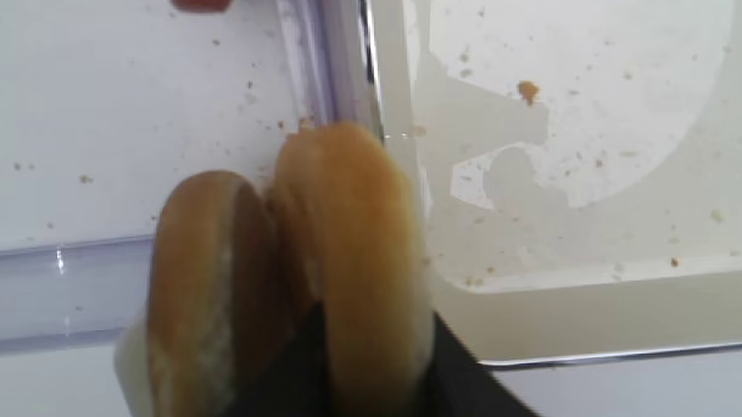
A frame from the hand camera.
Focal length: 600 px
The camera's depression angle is 68°.
